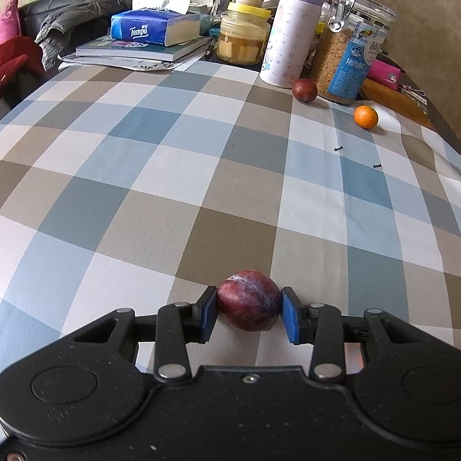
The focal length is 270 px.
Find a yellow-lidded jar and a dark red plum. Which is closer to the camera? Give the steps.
Yellow-lidded jar: pixel (245, 42), depth: about 35.9 cm
Dark red plum: pixel (249, 304), depth: about 13.3 cm
Depths: 13.3 < 35.9
Answer: dark red plum
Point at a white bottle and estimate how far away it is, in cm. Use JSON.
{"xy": [290, 42], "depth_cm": 30.7}
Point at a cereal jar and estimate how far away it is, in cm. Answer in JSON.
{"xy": [348, 60], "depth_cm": 31.1}
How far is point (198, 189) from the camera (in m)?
0.22
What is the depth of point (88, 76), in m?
0.31
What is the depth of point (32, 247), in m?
0.15
